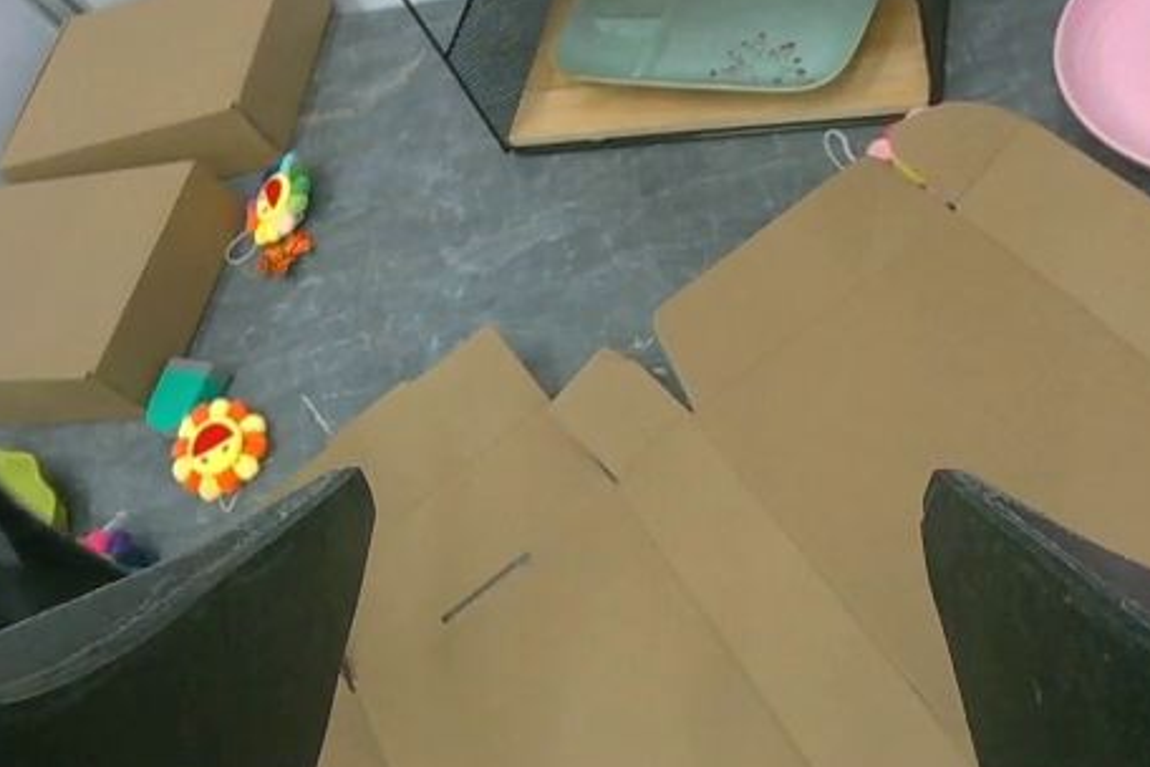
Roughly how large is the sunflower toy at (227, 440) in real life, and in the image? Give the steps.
Actual size: about 6.2 cm
Edges: (184, 483), (254, 414)
Size in the image = sqrt((254 - 184)^2 + (483 - 414)^2) = 98 px
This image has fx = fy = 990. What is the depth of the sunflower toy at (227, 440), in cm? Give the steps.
Depth = focal length * actual size / size in the image = 990 * 6.2 / 98 = 62.6 cm
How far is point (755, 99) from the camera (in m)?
0.623
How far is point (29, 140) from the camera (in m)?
0.826
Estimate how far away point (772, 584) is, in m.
0.483
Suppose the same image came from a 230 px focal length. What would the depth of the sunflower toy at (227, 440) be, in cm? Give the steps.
Depth = focal length * actual size / size in the image = 230 * 6.2 / 98 = 14.6 cm
